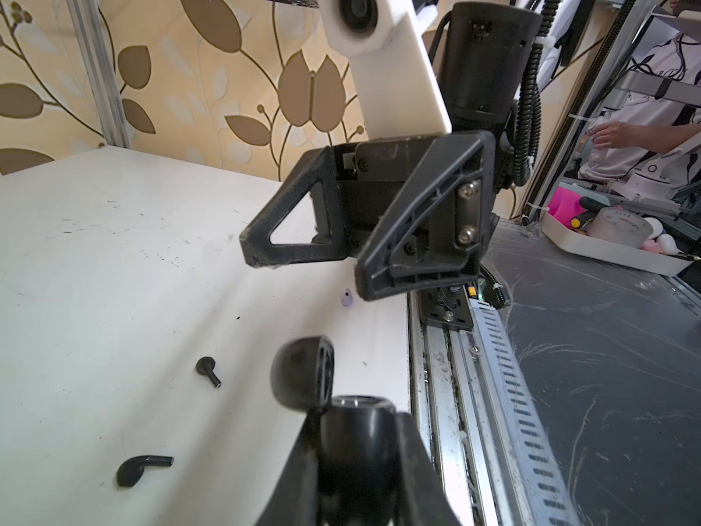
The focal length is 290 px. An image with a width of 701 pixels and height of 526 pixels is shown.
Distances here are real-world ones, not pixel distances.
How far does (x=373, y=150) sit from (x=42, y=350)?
0.350 meters

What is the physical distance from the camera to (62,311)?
320mm

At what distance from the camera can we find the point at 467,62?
0.186 meters

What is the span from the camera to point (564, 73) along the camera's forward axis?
0.553 metres

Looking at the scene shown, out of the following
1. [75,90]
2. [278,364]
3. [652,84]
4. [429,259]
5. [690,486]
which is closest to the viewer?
[278,364]

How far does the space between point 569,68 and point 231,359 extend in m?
0.740

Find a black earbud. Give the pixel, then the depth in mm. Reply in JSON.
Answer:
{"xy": [207, 369], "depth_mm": 280}

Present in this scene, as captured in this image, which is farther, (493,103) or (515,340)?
(515,340)

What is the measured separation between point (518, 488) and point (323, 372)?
25.8 centimetres

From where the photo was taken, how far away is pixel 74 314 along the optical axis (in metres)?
0.318

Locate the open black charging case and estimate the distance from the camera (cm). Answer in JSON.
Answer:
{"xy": [352, 432], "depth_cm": 7.0}

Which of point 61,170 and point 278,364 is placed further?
point 61,170

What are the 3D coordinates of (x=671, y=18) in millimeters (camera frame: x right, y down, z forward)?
(503, -358, 442)

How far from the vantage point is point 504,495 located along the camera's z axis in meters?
0.233

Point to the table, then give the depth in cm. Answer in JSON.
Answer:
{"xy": [52, 272], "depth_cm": 36.2}

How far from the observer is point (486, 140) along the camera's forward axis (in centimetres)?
12.9

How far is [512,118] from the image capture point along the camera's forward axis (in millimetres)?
225

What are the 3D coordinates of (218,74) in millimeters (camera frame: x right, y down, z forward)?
(-290, -389, 657)

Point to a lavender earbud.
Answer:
[348,298]

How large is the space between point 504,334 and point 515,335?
1.7 cm

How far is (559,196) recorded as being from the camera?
0.650 m
